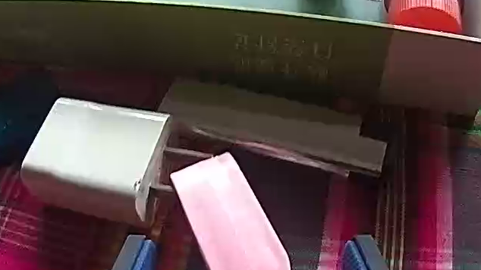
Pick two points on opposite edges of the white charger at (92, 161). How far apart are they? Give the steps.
Physical size ≈ 3.3 cm
Edges: (81, 212), (106, 104)
Size in the image = √((106 - 81)² + (212 - 104)²) = 111 px
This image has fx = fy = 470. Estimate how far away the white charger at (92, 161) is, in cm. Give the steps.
Depth = focal length × physical size / size in the image = 470 × 3.3 / 111 = 14.0 cm
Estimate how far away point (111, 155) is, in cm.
12.9
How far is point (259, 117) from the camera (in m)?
0.147
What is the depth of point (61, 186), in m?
0.127
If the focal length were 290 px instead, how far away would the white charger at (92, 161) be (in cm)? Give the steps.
Depth = focal length × physical size / size in the image = 290 × 3.3 / 111 = 8.6 cm
